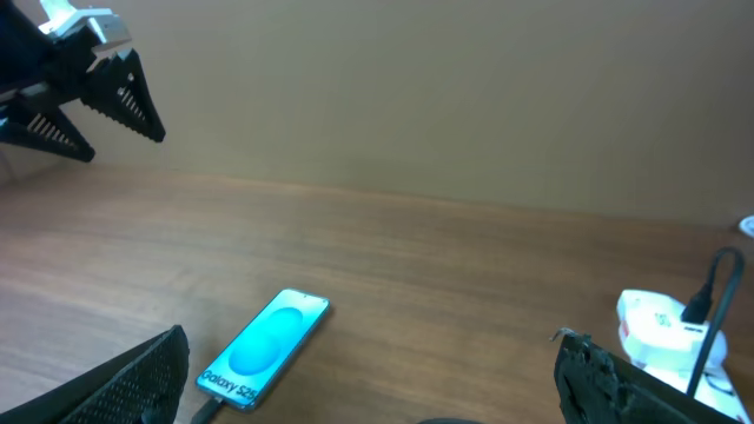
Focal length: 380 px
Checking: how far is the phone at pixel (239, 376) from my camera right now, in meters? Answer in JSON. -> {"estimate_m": 0.357}
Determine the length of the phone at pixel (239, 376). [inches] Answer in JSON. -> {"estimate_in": 5.6}
